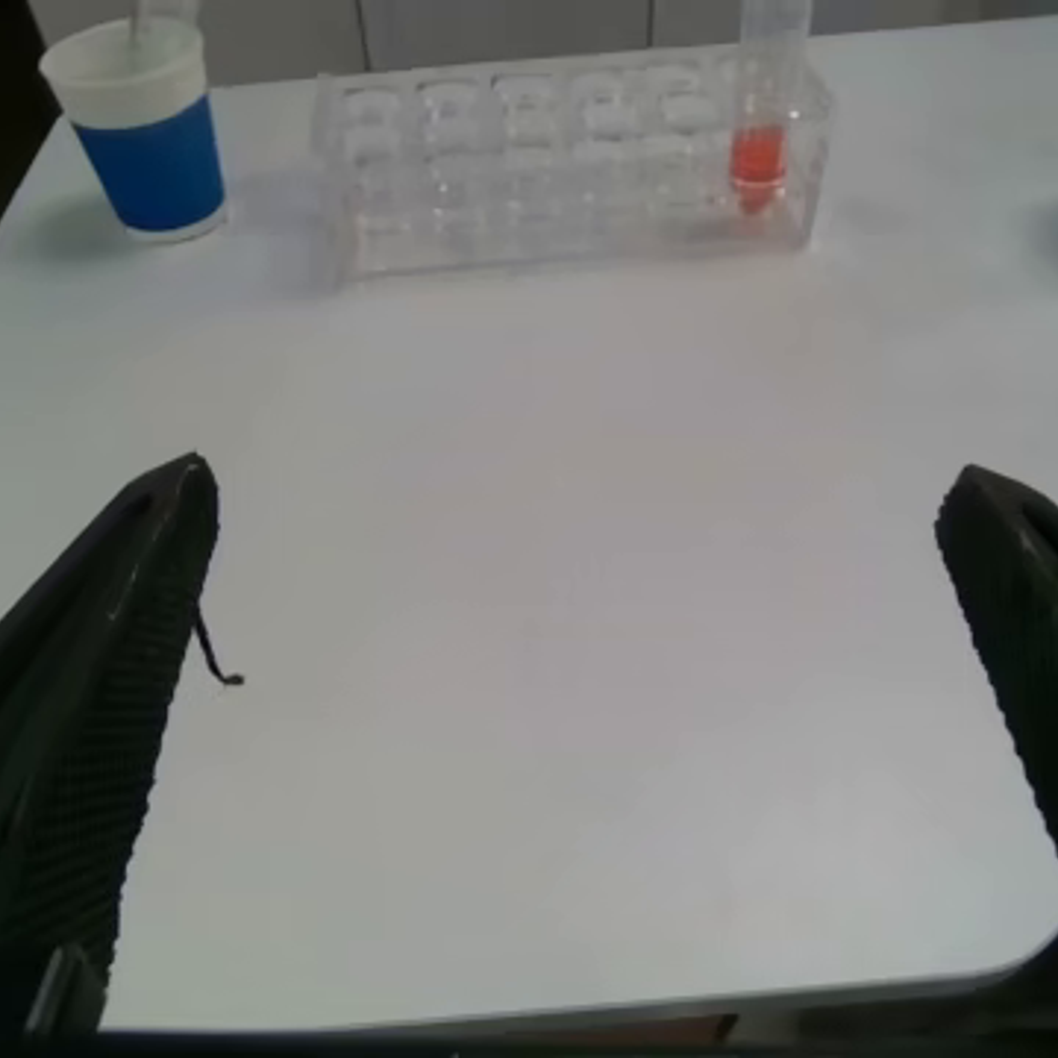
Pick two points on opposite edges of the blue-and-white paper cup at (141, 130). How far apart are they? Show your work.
Physical size ≈ 6.4 cm
Opposite edges: (79, 140), (210, 120)
Size in pixels = √((210 − 79)² + (140 − 120)²) = 133 px
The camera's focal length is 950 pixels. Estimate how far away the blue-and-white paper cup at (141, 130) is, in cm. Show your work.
Depth = focal length × physical size ÷ size in pixels = 950 × 6.4 ÷ 133 = 45.7 cm
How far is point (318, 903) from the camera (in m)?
0.28
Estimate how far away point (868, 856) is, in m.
0.27
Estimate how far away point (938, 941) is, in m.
0.26
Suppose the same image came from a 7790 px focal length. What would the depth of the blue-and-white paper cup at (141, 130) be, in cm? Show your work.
Depth = focal length × physical size ÷ size in pixels = 7790 × 6.4 ÷ 133 = 374.9 cm
